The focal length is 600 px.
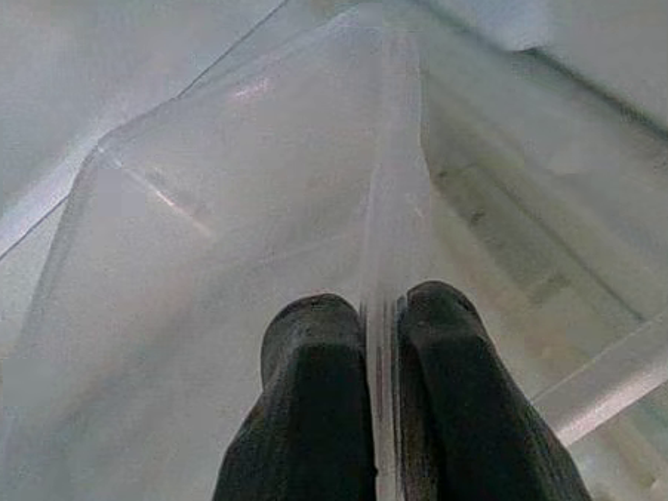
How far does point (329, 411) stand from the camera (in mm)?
65

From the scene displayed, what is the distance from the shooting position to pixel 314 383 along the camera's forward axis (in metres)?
0.068

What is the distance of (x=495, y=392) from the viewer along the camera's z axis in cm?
6.6

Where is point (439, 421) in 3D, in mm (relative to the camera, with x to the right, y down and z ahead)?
(11, 19, 64)

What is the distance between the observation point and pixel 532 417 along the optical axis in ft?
0.215

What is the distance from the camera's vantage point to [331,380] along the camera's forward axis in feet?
0.225

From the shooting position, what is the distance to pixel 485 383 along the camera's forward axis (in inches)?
2.65

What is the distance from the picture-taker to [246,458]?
0.062 metres

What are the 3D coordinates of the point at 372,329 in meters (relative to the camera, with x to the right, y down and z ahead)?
(0.006, 0.012, 0.088)

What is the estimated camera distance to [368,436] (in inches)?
2.53
